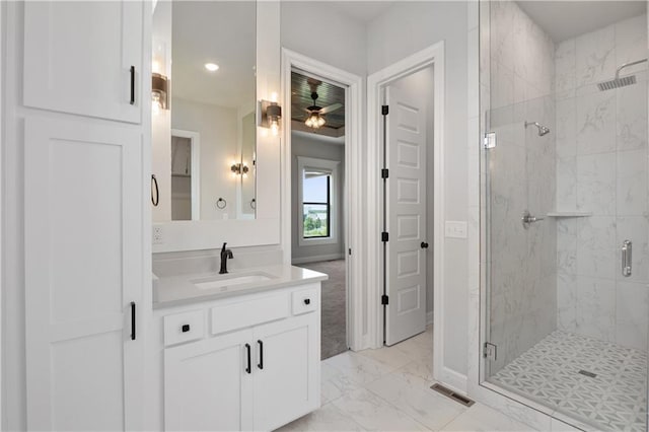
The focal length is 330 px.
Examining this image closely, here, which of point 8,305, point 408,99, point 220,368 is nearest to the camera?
point 8,305

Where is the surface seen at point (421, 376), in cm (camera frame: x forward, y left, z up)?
(243, -72, -119)

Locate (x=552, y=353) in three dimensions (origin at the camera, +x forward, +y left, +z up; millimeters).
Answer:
(2494, -1731, -1045)

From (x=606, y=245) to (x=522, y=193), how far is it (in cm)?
70

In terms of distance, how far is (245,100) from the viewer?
2240mm

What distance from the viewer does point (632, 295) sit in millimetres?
2180

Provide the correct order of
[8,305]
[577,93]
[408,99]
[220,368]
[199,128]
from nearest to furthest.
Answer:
1. [8,305]
2. [220,368]
3. [199,128]
4. [577,93]
5. [408,99]

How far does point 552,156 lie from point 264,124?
2.46 metres

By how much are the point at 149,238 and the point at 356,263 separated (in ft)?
6.22

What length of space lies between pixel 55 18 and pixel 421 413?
2.54 meters

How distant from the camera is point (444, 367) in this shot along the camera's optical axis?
2.35m

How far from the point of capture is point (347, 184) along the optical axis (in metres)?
2.88

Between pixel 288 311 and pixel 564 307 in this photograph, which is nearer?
pixel 288 311

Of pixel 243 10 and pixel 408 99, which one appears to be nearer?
pixel 243 10

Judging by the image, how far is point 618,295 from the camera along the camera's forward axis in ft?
7.95

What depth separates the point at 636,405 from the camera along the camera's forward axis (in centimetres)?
184

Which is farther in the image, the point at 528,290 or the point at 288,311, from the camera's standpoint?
the point at 528,290

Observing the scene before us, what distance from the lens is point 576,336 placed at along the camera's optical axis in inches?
107

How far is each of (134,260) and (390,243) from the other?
86.0 inches

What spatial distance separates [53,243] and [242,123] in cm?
140

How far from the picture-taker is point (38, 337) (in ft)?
3.48

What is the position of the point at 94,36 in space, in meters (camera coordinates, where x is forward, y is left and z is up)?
(1.16, 0.81, 0.63)

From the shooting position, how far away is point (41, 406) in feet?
3.52
